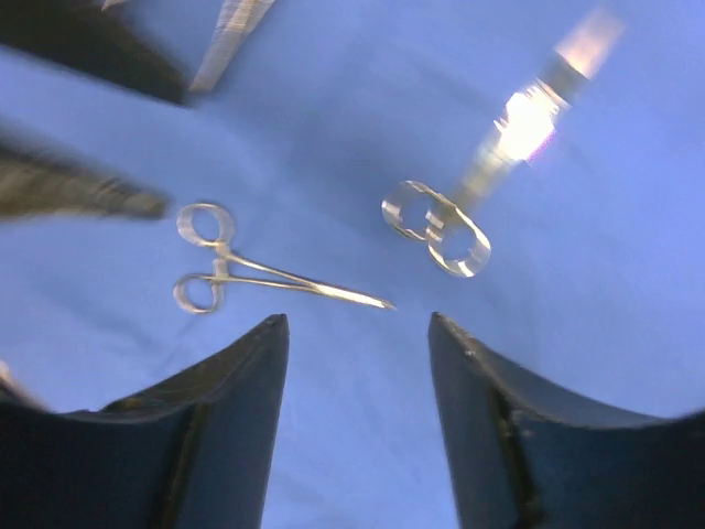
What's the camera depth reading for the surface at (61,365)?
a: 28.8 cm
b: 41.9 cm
a
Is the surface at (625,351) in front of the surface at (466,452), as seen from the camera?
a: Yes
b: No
b
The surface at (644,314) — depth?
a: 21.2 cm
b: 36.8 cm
a
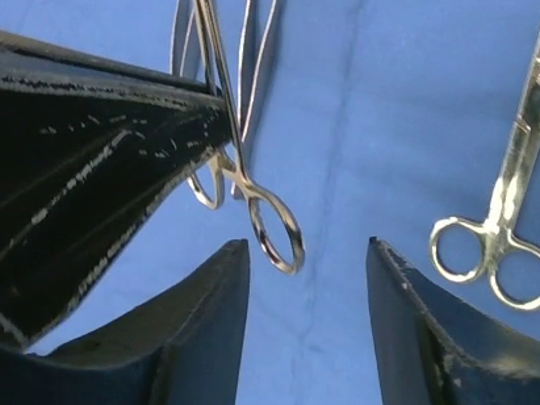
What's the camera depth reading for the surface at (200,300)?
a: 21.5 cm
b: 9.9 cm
b
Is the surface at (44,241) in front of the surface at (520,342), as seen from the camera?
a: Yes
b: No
b
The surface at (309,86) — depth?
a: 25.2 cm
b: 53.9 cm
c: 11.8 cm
a
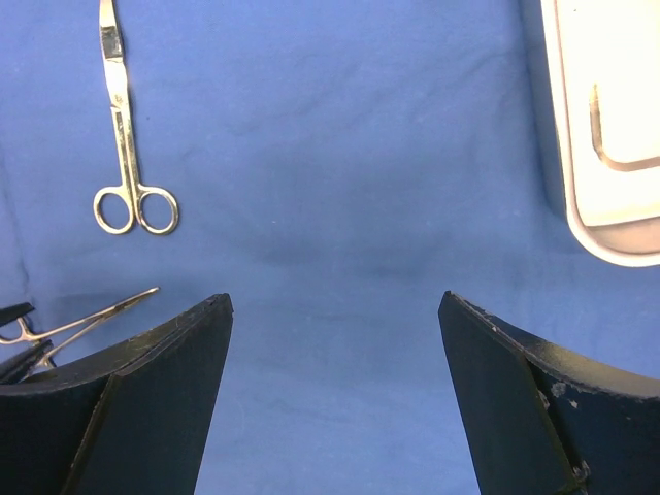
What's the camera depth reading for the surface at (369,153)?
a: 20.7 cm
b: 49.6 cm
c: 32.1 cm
a
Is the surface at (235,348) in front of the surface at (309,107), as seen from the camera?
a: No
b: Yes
a
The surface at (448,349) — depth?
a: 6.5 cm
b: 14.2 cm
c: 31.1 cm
b
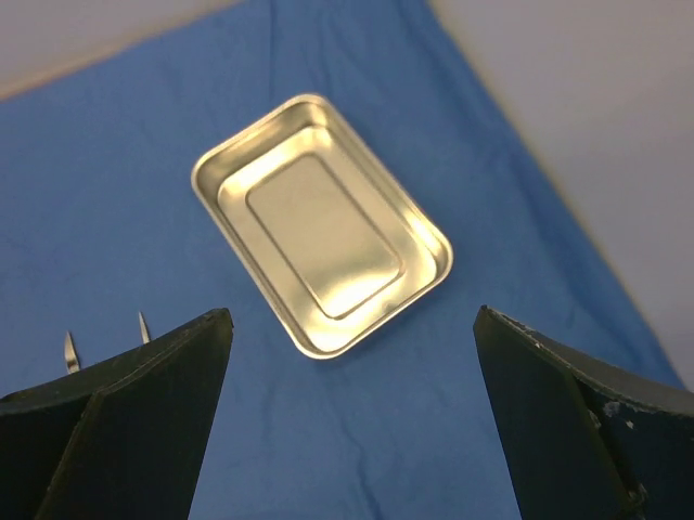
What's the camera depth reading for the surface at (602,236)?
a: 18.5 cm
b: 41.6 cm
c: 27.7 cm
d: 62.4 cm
b
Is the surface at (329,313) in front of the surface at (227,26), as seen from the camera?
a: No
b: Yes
b
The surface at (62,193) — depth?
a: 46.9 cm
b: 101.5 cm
a
